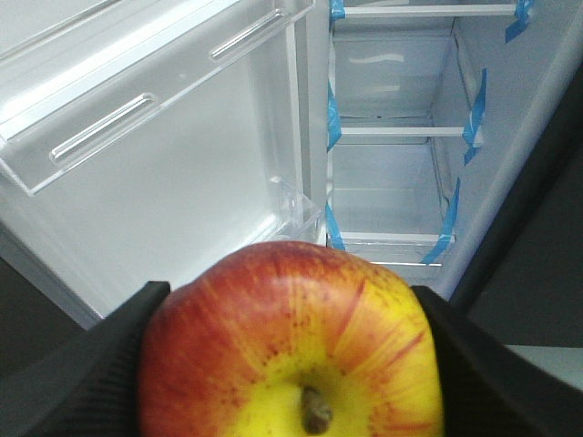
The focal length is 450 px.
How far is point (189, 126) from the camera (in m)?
0.43
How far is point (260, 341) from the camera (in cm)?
8.6
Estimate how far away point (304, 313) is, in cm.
8.9
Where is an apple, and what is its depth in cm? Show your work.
Pixel: (294, 339)
Edges: (143, 339), (432, 339)
Size in the image = 432 - 143 = 289 px
Actual size: about 6.1 cm
Depth = focal length * actual size / size in the image = 450 * 6.1 / 289 = 9.5 cm
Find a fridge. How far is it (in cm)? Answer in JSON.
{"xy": [178, 132], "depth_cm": 42.1}
